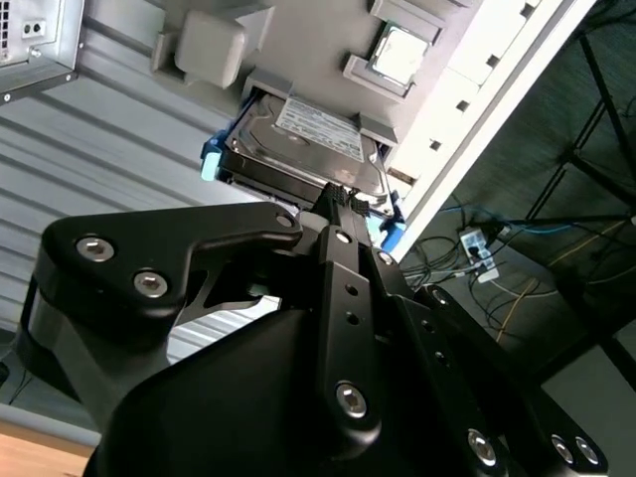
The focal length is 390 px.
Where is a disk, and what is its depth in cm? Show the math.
Location: (309, 139)
Edges: (235, 128), (387, 184)
Span in pixels = √((387 − 235)² + (184 − 128)²) = 162 px
True span ≈ 9.7 cm
Distance from the camera = focal length × true span ÷ span in pixels = 390 × 9.7 ÷ 162 = 23.4 cm
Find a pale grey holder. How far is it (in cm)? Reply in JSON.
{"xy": [210, 45], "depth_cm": 18.5}
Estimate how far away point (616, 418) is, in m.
1.380
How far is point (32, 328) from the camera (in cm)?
7.9
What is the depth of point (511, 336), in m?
1.578
